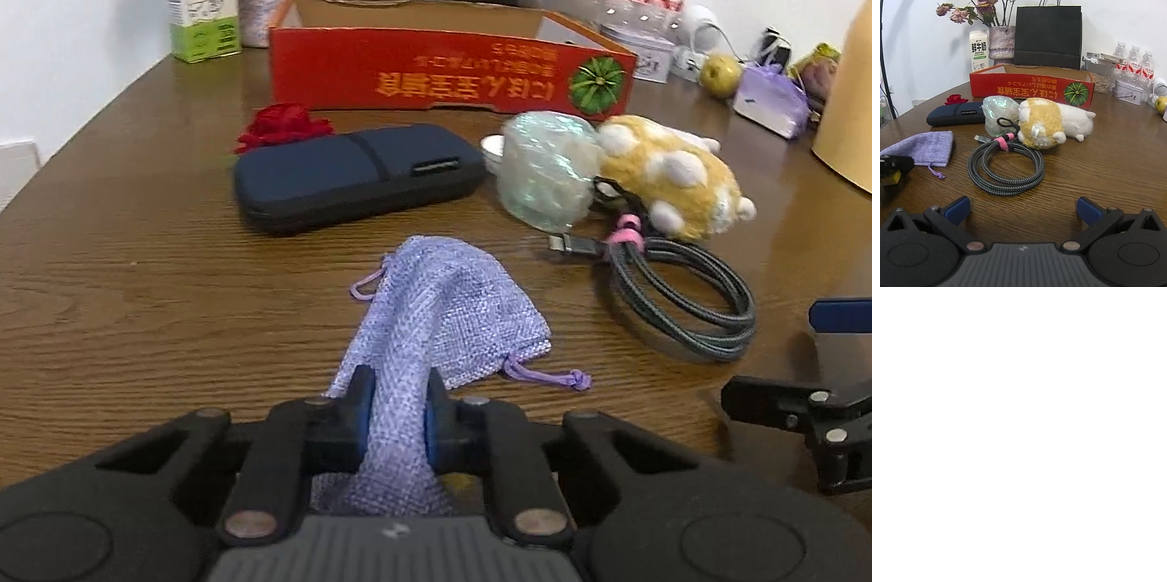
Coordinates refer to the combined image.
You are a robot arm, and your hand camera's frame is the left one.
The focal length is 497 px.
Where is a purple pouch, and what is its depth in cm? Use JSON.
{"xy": [444, 309], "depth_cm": 17.4}
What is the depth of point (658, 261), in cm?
24.9
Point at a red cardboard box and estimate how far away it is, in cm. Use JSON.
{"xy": [447, 65], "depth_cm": 38.1}
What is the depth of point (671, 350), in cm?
19.6
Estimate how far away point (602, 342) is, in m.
0.200
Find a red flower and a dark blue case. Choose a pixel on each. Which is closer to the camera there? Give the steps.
Red flower: at (282, 125), depth ~ 28.5 cm
Dark blue case: at (357, 177), depth ~ 25.0 cm
Depths: 25.0 < 28.5
Closer: dark blue case
